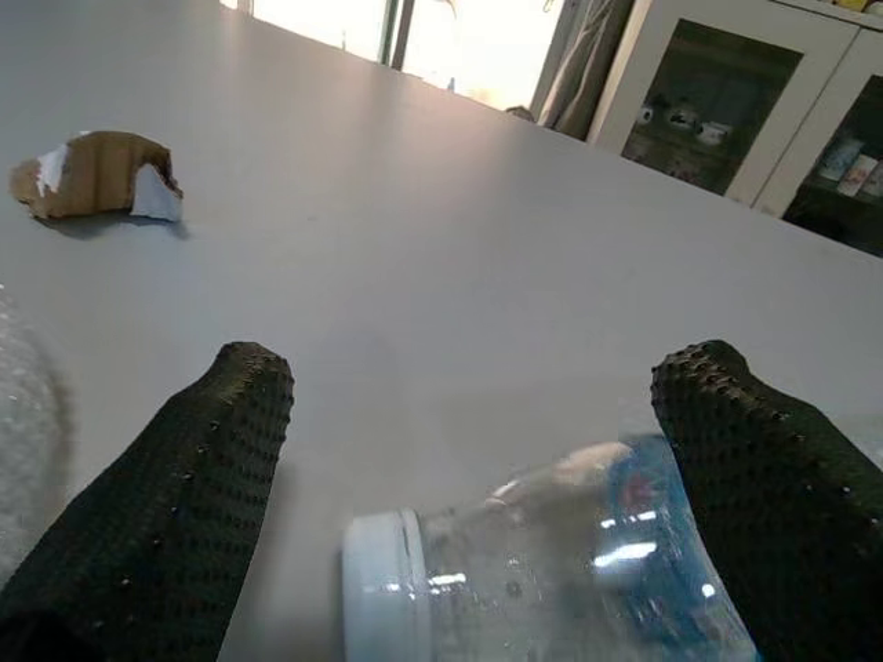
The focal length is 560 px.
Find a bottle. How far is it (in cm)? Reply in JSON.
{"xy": [581, 562], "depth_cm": 12.8}
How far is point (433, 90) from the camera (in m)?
0.517
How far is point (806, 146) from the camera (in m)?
0.991
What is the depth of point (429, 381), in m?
0.186
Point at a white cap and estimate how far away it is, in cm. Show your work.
Position in the image: (384, 568)
Edge pixels: (344, 589), (425, 585)
Apparent size = √((425 - 344)² + (589 - 585)²) = 81 px
True size ≈ 1.7 cm
Depth = focal length × true size / apparent size = 560 × 1.7 / 81 = 11.8 cm
